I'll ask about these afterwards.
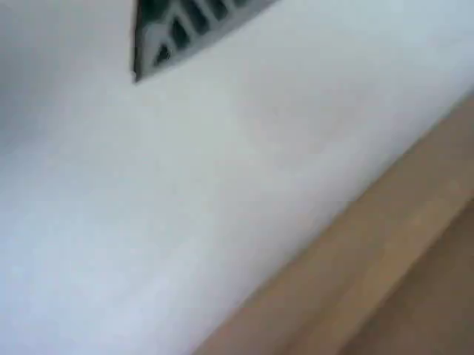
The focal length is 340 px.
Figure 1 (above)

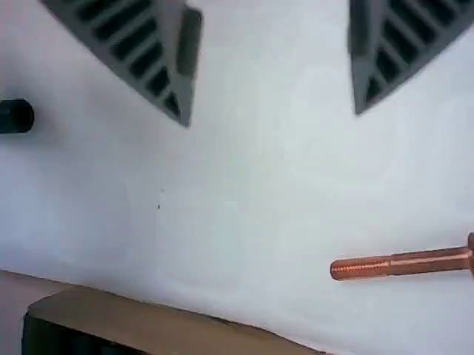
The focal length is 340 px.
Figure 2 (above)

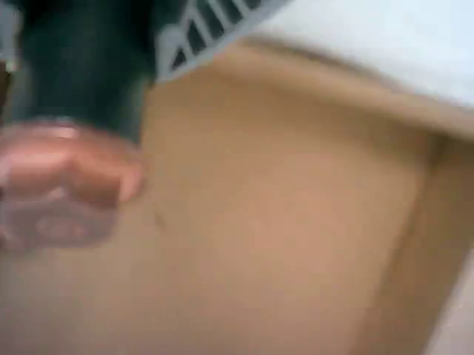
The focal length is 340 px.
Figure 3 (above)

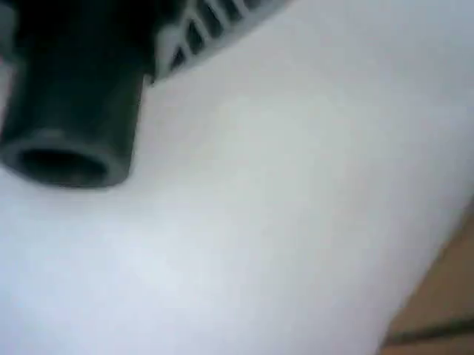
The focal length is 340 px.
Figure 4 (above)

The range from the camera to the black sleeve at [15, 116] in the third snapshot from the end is 0.24 m.
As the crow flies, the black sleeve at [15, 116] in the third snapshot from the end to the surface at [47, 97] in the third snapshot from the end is 0.03 m.
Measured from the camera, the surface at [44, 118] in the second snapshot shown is 0.26 m away.
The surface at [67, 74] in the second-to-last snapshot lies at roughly 0.06 m from the camera.
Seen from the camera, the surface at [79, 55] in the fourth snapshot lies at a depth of 0.07 m.
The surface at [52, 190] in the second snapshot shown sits 0.25 m from the camera.
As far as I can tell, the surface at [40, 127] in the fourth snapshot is 0.06 m from the camera.
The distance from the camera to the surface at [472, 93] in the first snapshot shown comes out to 0.12 m.
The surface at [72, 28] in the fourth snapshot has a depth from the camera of 0.07 m.
